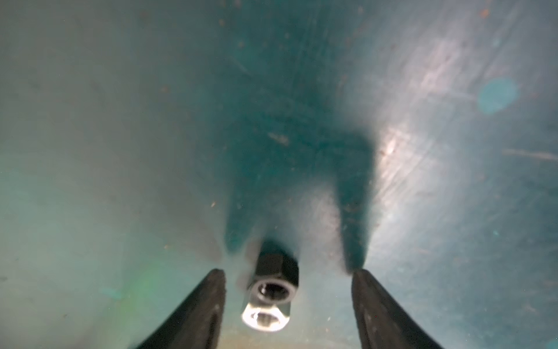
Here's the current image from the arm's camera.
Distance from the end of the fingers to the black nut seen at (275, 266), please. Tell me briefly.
From the fingertips, the distance to the black nut seen at (275, 266) comes to 1.3 centimeters.
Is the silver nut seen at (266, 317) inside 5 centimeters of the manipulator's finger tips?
Yes
